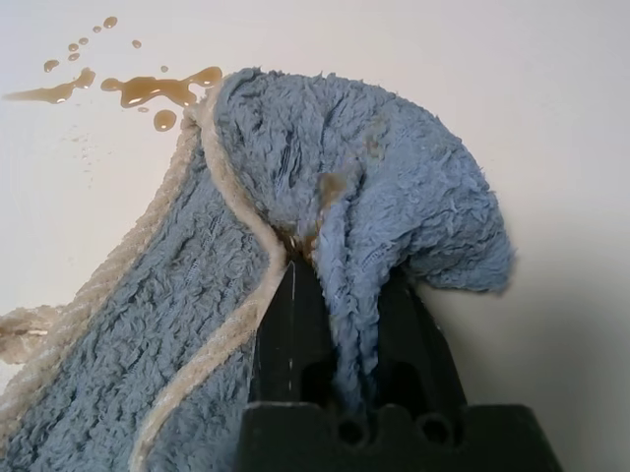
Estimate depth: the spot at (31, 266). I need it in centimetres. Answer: 14.1 centimetres
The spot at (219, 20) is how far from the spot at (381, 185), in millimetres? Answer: 128 millimetres
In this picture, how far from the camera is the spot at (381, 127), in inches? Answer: 3.9 inches
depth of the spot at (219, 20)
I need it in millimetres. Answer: 171 millimetres
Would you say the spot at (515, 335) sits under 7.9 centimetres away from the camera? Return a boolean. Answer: False
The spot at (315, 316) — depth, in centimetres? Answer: 8.2 centimetres
